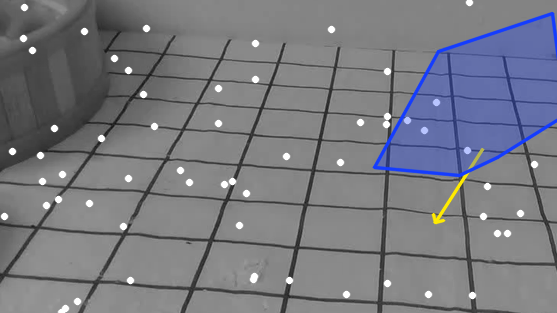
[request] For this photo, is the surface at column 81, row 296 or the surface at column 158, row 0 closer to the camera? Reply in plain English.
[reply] Of the two, the surface at column 81, row 296 and the surface at column 158, row 0, the one nearest the camera is the surface at column 81, row 296.
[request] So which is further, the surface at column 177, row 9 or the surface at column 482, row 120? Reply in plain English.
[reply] Checking the surface at column 177, row 9 against the surface at column 482, row 120, the farther from the camera turns out to be the surface at column 177, row 9.
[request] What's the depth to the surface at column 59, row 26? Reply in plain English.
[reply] The distance from the camera to the surface at column 59, row 26 is 18.1 inches.
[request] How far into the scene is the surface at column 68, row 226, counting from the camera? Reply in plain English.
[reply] The distance between the lens and the surface at column 68, row 226 is 16.1 inches.
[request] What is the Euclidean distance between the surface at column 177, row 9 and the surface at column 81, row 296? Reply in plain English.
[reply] Straight-line distance, the surface at column 177, row 9 to the surface at column 81, row 296: 13.0 inches.
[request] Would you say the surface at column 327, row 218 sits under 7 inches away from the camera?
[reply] Nope
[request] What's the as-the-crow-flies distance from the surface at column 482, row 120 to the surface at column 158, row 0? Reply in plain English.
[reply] A straight line from the surface at column 482, row 120 to the surface at column 158, row 0 would be 11.7 inches long.
